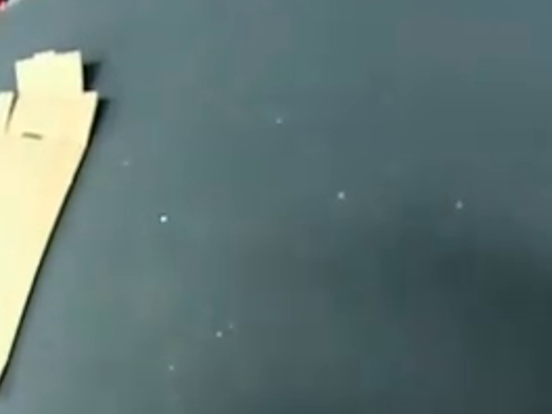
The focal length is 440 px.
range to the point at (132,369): 23.8 centimetres
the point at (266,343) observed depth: 20.8 centimetres
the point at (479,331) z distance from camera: 17.0 centimetres
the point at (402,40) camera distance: 23.6 centimetres
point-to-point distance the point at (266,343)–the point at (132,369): 9.1 centimetres
